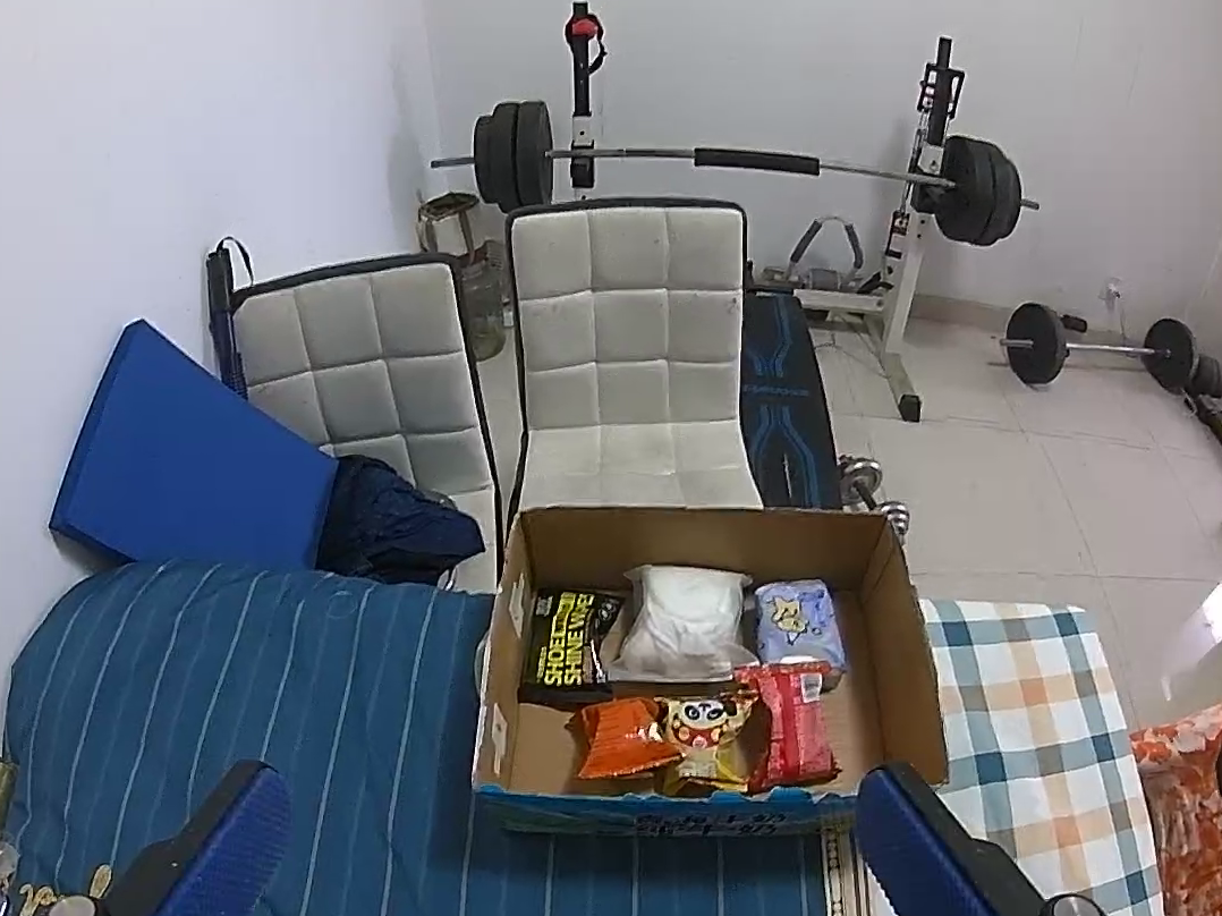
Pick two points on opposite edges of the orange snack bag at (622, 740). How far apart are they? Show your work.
Real size: about 6.2 cm
Edges: (613, 699), (630, 777)
Size in the image = sqrt((630 - 613)^2 + (777 - 699)^2) = 80 px
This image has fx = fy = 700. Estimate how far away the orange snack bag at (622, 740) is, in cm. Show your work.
Depth = focal length * real size / size in the image = 700 * 6.2 / 80 = 54.2 cm
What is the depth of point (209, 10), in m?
0.711
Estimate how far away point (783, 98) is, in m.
1.639
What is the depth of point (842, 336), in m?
2.132
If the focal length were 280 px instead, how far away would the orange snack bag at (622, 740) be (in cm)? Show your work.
Depth = focal length * real size / size in the image = 280 * 6.2 / 80 = 21.7 cm
